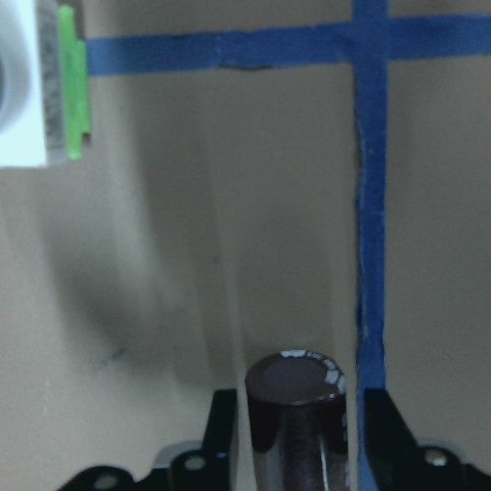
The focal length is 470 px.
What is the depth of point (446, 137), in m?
0.140
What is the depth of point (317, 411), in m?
0.133
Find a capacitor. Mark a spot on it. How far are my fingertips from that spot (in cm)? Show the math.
Where the fingertips would meet: pixel (299, 417), depth ≈ 16.0 cm
Capacitor: pixel (295, 386), depth ≈ 13.9 cm
Ahead = object depth − fingertip depth = 13.9 − 16.0 = -2.1 cm
Right of the fingertips ≈ -0.3 cm
Down from the fingertips ≈ -1.7 cm
Distance = √(ahead² + right² + down²) = √((-2.1)² + (-0.3)² + (-1.7)²) = 2.7 cm
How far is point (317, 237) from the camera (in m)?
0.147
